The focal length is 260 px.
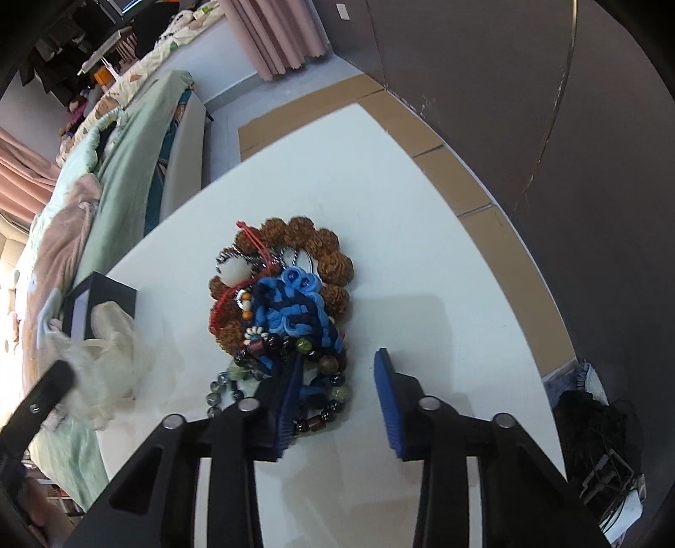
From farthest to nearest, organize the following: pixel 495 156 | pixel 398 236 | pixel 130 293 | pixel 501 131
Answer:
pixel 495 156
pixel 501 131
pixel 130 293
pixel 398 236

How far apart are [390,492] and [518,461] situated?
0.286ft

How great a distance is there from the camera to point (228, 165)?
3.134 ft

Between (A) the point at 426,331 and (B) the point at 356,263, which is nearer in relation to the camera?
(A) the point at 426,331

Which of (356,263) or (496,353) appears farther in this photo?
(356,263)

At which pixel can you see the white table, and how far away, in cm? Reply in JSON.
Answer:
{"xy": [422, 261], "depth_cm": 14.0}

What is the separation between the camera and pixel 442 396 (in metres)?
0.116

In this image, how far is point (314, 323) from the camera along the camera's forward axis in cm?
11.9

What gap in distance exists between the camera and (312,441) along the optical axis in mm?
129

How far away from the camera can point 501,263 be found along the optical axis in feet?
1.764

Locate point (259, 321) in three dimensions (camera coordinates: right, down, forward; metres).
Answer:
(-0.040, 0.017, 0.129)

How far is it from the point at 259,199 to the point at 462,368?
18.7 centimetres

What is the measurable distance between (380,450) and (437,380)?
1.89 inches

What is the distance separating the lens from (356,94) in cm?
88.9

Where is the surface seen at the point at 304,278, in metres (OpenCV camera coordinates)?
(-0.017, -0.006, 0.133)

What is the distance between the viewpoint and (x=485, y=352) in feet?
0.376

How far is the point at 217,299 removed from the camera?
15.2 cm

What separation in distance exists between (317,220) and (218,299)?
8.4 cm
